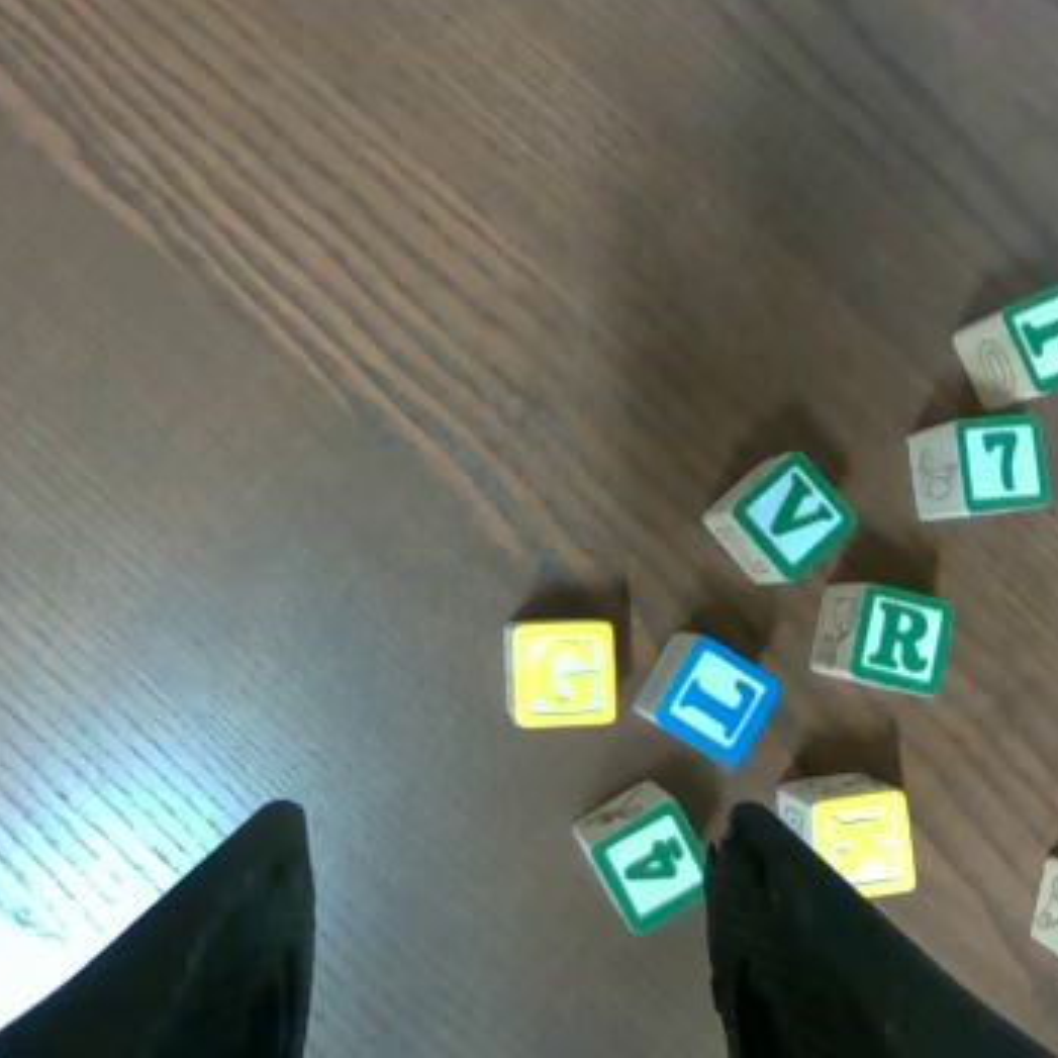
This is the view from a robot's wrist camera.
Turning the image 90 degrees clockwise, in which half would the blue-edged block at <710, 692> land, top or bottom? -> bottom
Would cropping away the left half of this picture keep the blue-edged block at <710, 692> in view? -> yes
